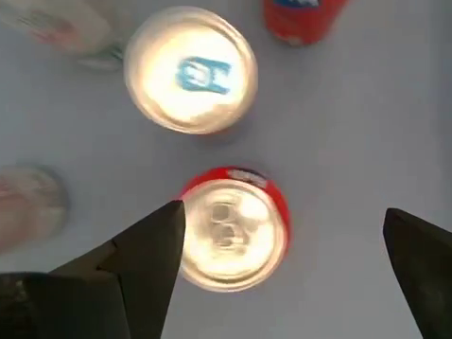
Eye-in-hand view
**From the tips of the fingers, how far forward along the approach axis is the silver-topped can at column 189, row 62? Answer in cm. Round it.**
5

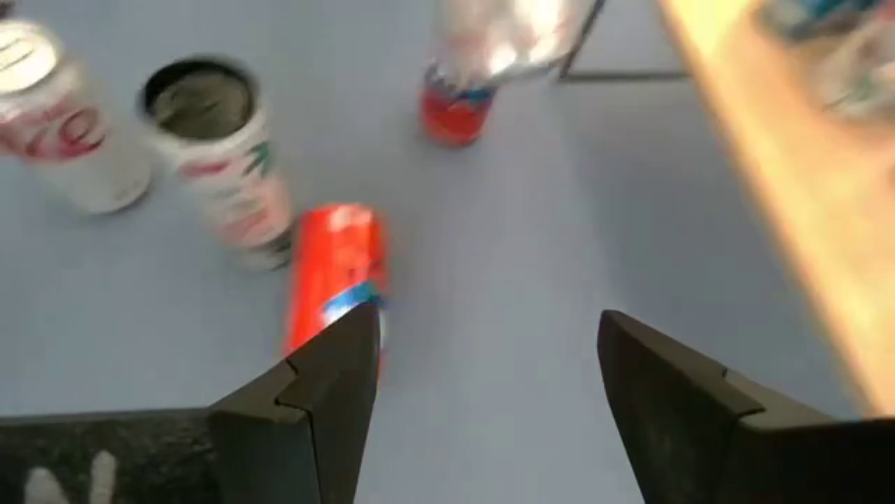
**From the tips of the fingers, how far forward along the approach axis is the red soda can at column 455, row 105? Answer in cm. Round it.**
30

